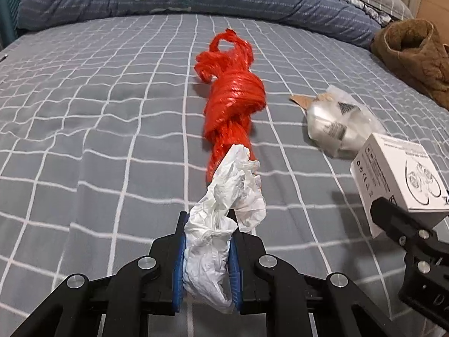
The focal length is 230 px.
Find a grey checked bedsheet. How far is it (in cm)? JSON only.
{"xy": [57, 143], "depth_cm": 20.3}
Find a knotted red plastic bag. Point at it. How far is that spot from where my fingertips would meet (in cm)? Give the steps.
Where the fingertips would meet: pixel (205, 225), depth ≈ 13.1 cm
Knotted red plastic bag: pixel (231, 98), depth ≈ 19.3 cm
Ahead = object depth - fingertip depth = 19.3 - 13.1 = 6.2 cm
Right of the fingertips ≈ 2.2 cm
Down from the fingertips ≈ -9.2 cm
Total distance = sqrt(ahead^2 + right^2 + down^2) = sqrt(6.2^2 + 2.2^2 + (-9.2)^2) = 11.3 cm
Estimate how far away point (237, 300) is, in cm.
6.6
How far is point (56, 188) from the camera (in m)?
0.165
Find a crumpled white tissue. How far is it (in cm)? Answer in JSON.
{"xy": [227, 203], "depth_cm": 10.2}
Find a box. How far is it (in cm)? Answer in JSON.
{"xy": [397, 177], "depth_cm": 11.2}
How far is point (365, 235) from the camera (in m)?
0.156
